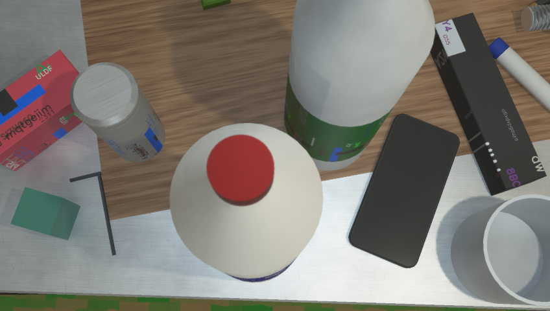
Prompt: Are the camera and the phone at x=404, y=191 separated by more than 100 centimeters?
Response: No

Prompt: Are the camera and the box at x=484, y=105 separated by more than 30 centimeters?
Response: Yes

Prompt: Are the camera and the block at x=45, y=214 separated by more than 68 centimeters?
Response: No

